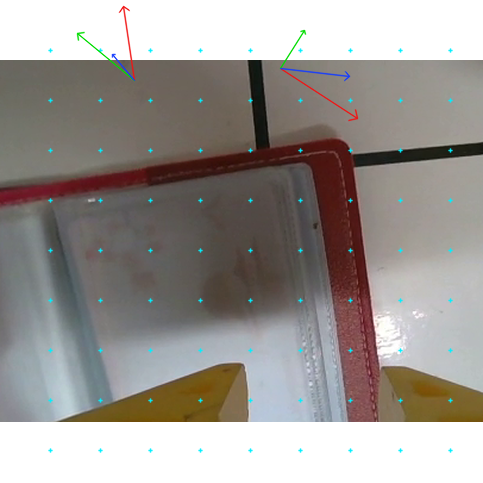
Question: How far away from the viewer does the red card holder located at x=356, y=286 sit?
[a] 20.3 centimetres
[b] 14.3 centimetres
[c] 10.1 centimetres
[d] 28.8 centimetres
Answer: [b]

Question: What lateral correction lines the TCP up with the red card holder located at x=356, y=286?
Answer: right by 1.4 centimetres

